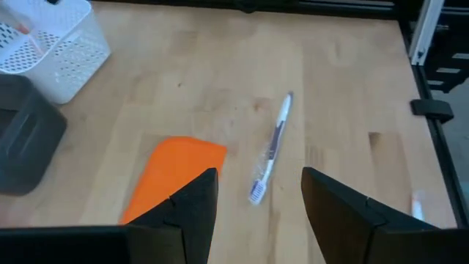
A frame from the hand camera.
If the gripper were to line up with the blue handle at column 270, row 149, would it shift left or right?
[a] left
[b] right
b
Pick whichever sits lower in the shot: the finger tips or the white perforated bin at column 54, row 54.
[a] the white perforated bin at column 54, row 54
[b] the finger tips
b
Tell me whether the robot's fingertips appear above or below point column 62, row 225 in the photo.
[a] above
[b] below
a
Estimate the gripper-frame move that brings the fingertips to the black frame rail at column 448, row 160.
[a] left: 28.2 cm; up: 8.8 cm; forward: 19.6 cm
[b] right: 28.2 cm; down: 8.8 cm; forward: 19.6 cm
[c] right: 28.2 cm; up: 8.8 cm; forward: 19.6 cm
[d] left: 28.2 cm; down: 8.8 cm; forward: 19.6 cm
b
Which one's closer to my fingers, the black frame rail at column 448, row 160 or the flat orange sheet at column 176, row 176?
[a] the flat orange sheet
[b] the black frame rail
a
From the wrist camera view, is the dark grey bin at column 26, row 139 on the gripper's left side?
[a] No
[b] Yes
b
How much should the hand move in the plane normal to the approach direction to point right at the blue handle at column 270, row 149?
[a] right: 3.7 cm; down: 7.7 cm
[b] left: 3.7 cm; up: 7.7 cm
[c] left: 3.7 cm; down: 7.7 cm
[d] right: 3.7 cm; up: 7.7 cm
a
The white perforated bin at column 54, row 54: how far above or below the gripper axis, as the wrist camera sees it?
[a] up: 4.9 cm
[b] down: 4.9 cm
a
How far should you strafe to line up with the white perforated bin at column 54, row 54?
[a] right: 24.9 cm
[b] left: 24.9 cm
b
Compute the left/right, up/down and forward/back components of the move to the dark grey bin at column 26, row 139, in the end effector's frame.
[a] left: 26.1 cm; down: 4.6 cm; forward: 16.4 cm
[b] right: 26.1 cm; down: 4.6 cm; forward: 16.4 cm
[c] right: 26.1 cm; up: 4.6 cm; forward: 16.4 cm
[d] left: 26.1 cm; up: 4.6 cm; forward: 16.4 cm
a
